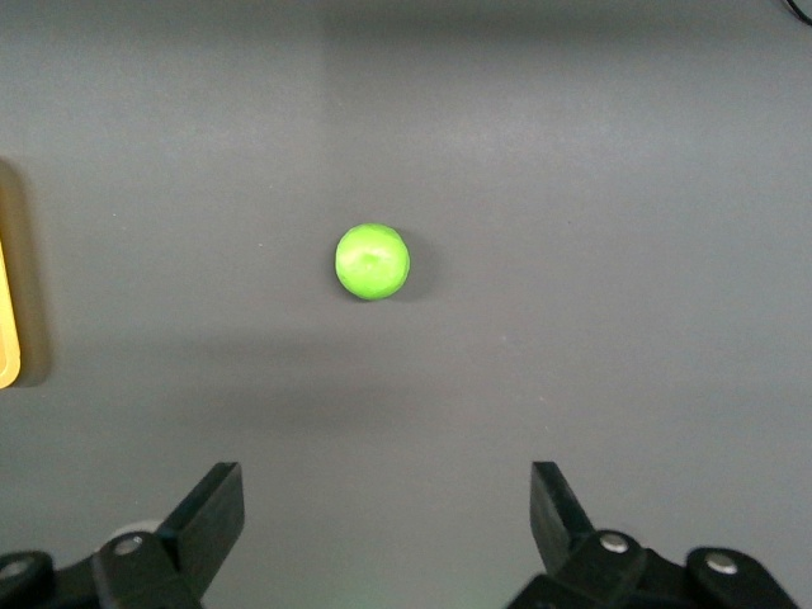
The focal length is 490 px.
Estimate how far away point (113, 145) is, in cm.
52.9
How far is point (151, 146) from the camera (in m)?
0.528
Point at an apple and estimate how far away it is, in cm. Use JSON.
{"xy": [373, 261], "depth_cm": 47.8}
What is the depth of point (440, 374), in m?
0.578
